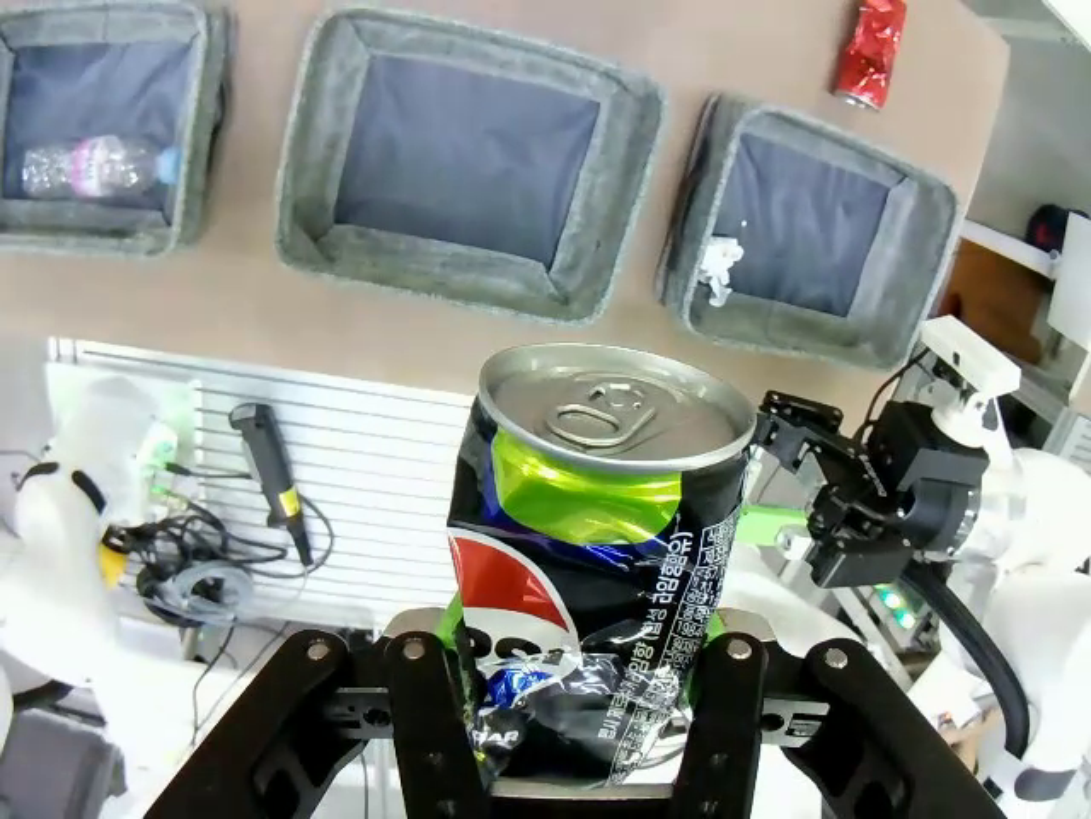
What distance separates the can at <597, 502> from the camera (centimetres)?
Depth: 9.7 cm.
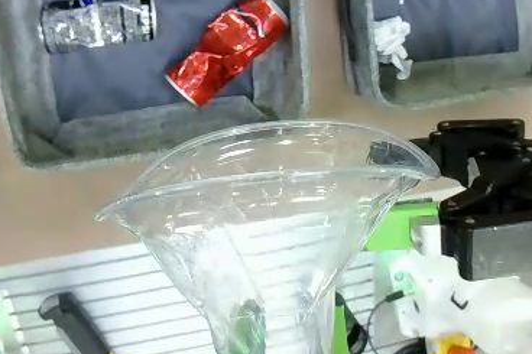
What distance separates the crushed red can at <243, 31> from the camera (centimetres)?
Depth: 48.4 cm.
